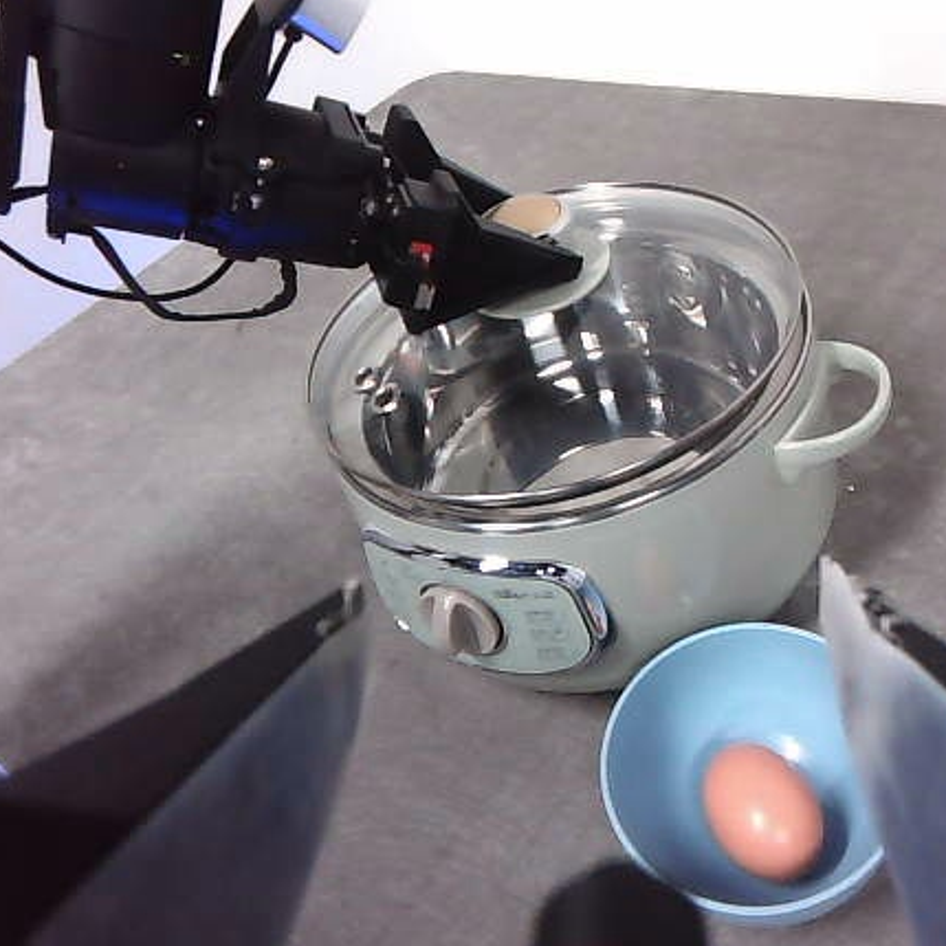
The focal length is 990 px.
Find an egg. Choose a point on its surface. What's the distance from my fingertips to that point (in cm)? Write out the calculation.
Where the fingertips would meet: pixel (604, 608), depth ≈ 13.4 cm
Egg: pixel (762, 808), depth ≈ 38.8 cm
Forward = object depth - fingertip depth = 38.8 - 13.4 = 25.4 cm
Right of the fingertips ≈ 6.1 cm
Down from the fingertips ≈ 12.7 cm
Total distance = sqrt(forward^2 + right^2 + down^2) = sqrt(25.4^2 + 6.1^2 + 12.7^2) = 29.0 cm
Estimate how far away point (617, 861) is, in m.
0.419
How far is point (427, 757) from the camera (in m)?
0.474
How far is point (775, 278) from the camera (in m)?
0.472
